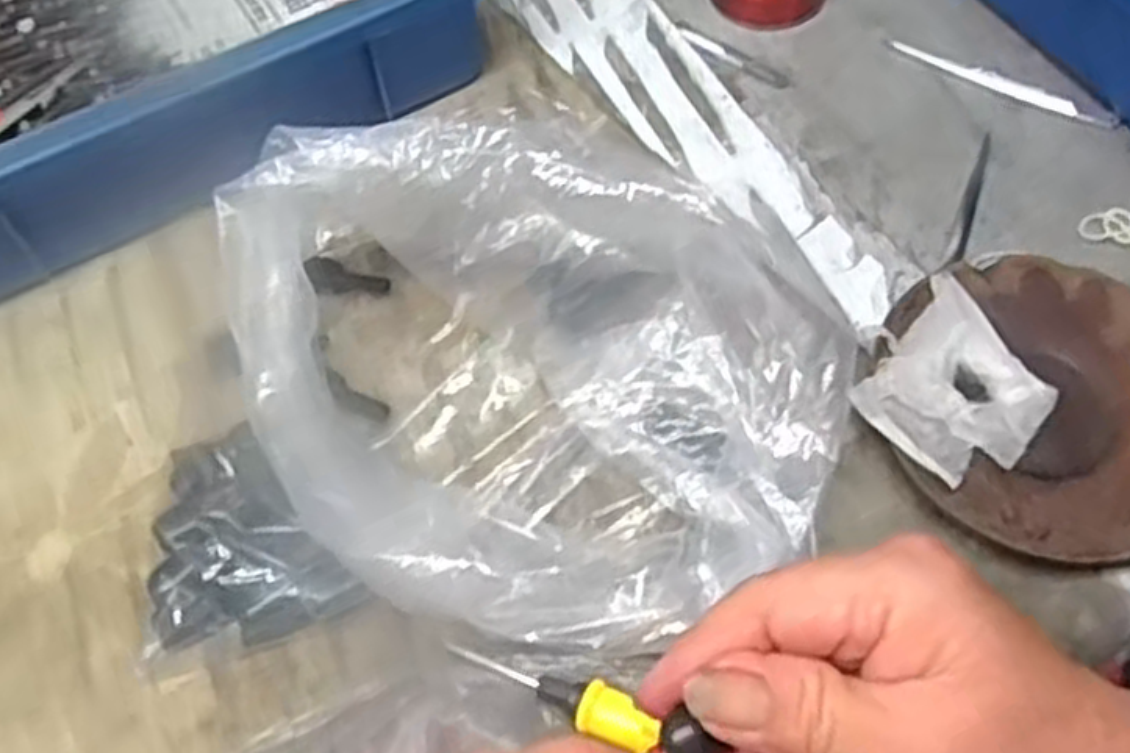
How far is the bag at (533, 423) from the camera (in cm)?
36.3
